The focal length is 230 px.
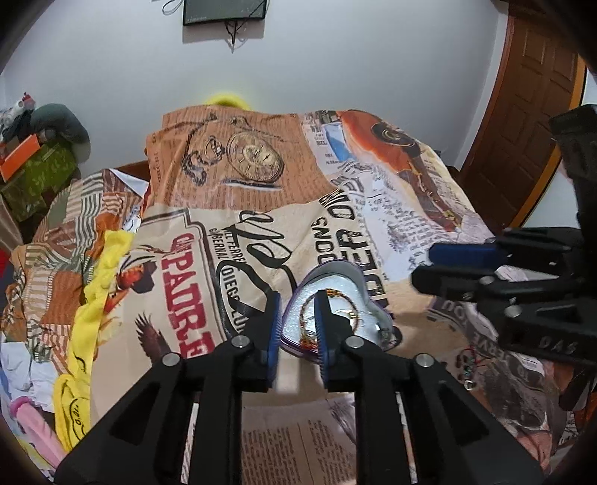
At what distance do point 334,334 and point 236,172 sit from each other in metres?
0.387

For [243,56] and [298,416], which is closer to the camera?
[298,416]

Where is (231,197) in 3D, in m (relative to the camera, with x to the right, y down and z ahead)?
(-0.120, -0.077, 0.389)

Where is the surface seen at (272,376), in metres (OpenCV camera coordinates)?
(-0.010, 0.050, 0.073)

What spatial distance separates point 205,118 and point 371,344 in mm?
509

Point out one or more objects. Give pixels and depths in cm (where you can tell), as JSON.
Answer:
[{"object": "yellow cloth", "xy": [93, 306]}, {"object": "printed bedspread", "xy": [261, 179], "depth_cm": 44.2}, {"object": "heart-shaped jewelry dish", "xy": [341, 285], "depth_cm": 22.1}]

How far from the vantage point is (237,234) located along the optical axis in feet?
0.954

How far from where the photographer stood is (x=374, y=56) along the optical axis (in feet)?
3.229

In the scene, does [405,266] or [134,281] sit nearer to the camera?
[134,281]

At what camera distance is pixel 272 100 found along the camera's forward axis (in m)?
1.114

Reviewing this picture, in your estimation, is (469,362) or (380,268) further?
(380,268)

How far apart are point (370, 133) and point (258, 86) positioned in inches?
31.69

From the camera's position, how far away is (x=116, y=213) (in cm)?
55.8

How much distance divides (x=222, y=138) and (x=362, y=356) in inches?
18.12

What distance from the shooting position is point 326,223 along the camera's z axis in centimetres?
29.2

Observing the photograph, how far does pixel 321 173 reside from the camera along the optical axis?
507 millimetres

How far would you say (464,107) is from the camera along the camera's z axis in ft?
4.342

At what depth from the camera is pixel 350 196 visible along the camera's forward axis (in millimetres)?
339
